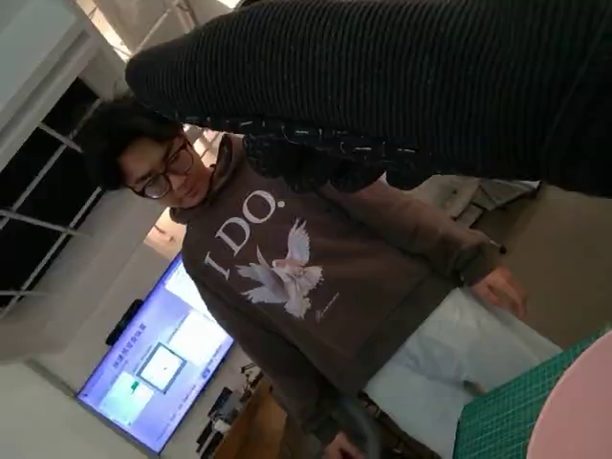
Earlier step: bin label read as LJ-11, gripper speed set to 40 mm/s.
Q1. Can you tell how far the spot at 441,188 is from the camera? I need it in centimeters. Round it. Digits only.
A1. 352

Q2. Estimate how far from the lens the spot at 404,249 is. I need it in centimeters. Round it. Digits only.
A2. 65

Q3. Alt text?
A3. A tilted view of a person in a dark brown top standing near a lit screen, with a black ribbed object across the top.

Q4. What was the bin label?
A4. The bin label was LJ-11.

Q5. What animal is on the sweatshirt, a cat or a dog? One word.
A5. Bird

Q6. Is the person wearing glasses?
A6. Yes, the person is wearing glasses.

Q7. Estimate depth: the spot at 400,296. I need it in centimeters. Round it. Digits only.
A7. 63

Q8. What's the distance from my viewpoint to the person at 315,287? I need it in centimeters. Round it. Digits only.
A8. 65

